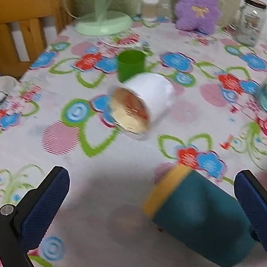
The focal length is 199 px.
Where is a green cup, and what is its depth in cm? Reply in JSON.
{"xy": [131, 66], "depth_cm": 32.2}
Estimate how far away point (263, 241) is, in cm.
6.6
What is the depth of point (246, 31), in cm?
49.8
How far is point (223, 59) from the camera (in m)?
0.45
